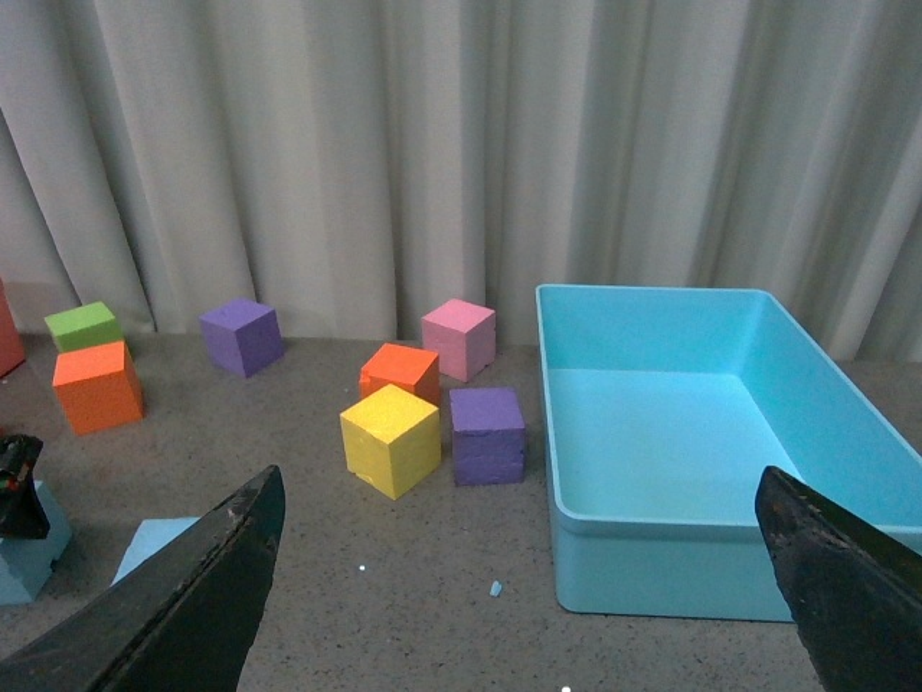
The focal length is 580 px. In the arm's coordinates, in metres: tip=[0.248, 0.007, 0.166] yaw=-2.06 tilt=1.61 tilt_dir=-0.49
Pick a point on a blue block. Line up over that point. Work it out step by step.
Blue block: at (26, 558)
Going straight down, the gripper lands: below the picture
Gap right in the picture: about -0.317 m
Gap up in the picture: about 0.202 m
Picture right, in the arm's axes = (cos(yaw), sin(yaw)) = (cos(-2.06), sin(-2.06)) = (-0.470, -0.883)
Picture up, in the arm's axes = (-sin(yaw), cos(yaw)) = (0.883, -0.470)
Move = gap right * picture right + gap up * picture up = -0.317 * (-0.470, -0.883) + 0.202 * (0.883, -0.470) = (0.327, 0.185) m
Goal = tip + move = (0.248, 0.007) + (0.327, 0.185) = (0.575, 0.192) m
Length of the move = sqrt(0.327^2 + 0.185^2) = 0.376 m
Lined up before the move (within 0.02 m)? 0.376 >= 0.02, so no
